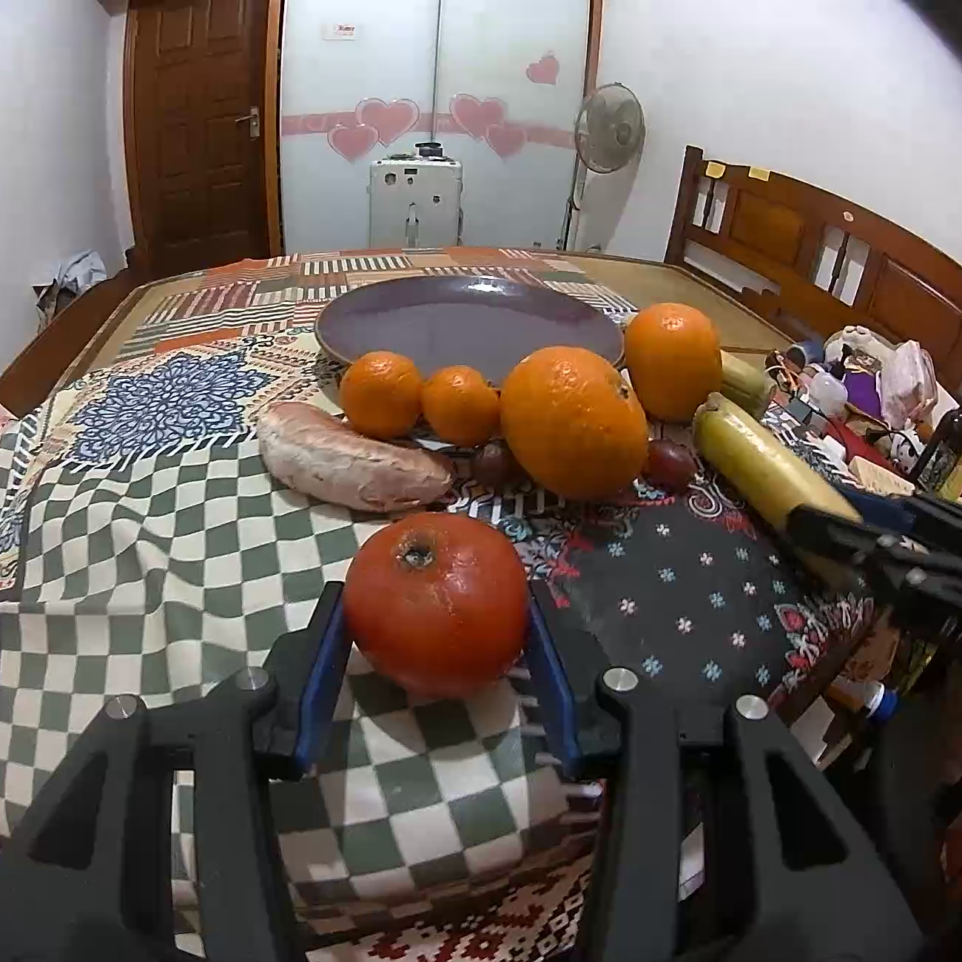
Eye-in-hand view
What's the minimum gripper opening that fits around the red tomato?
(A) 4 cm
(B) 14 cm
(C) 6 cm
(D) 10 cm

(A) 4 cm

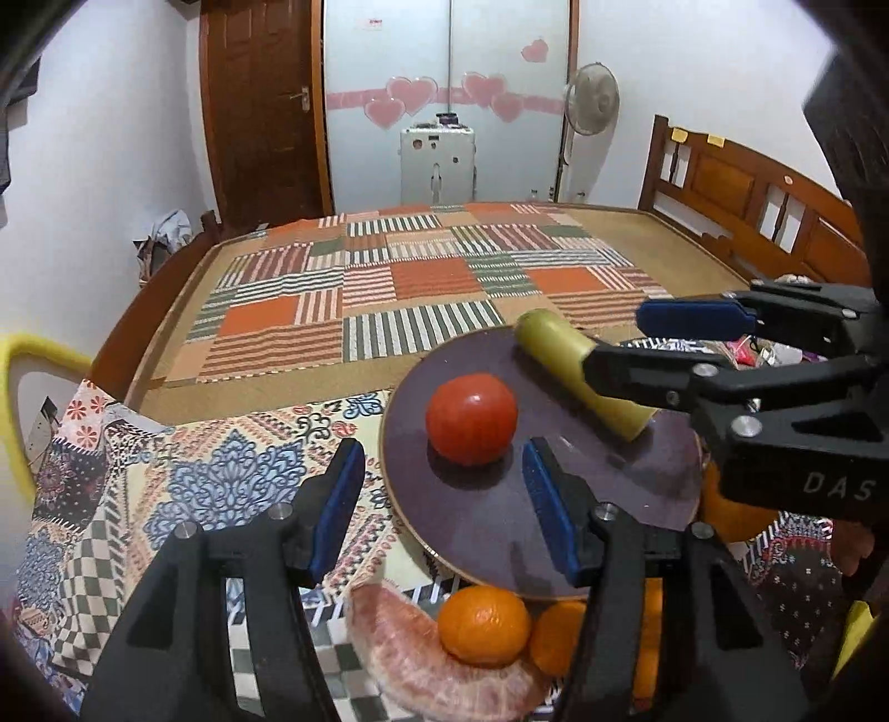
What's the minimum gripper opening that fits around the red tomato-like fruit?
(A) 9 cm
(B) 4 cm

(B) 4 cm

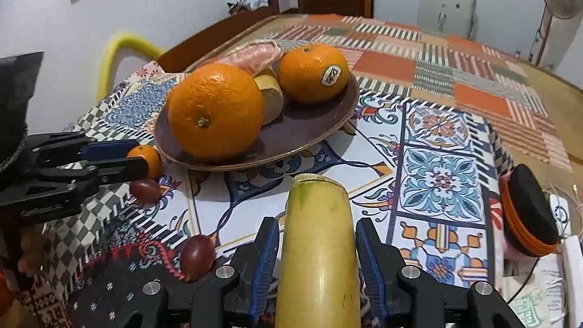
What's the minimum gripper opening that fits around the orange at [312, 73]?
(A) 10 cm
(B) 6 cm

(B) 6 cm

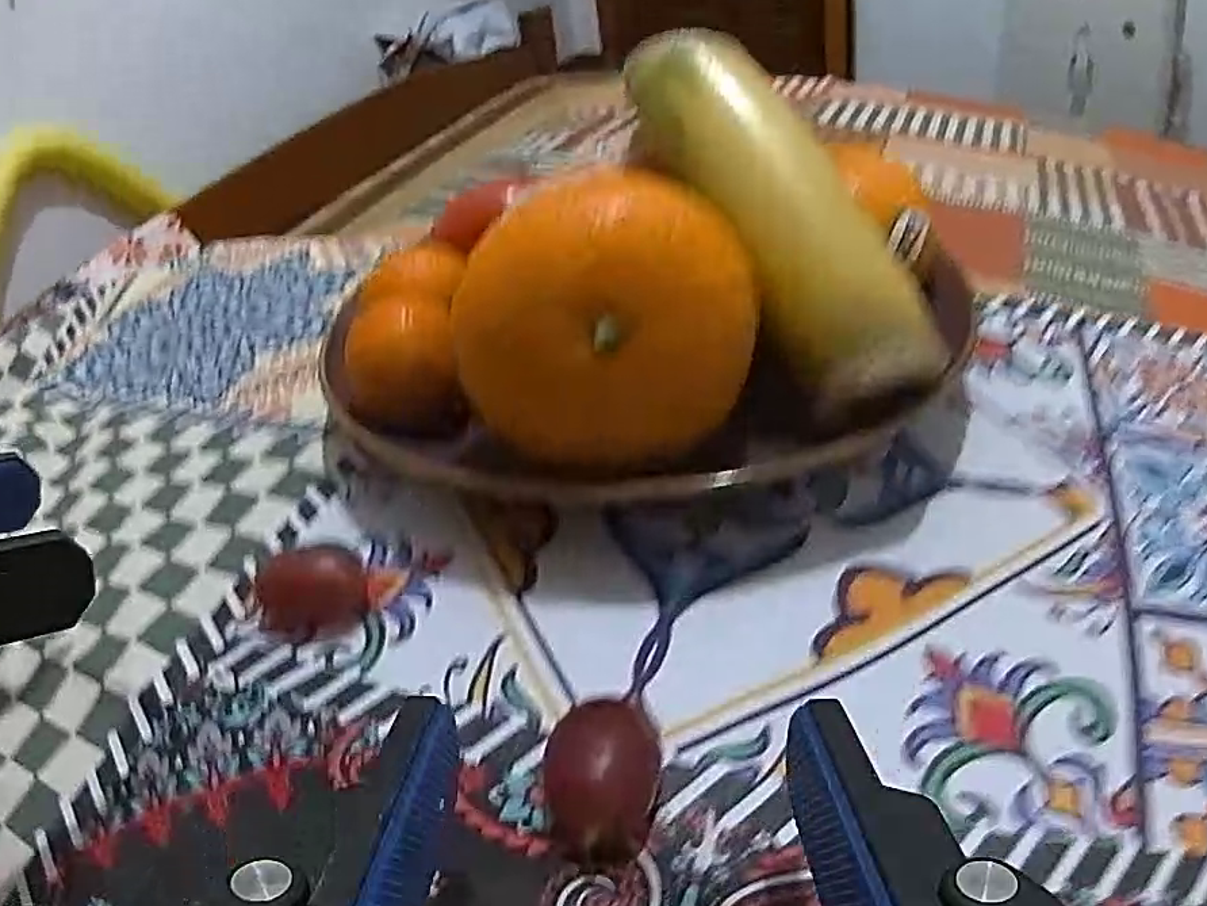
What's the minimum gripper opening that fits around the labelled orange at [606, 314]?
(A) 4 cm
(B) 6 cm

(B) 6 cm

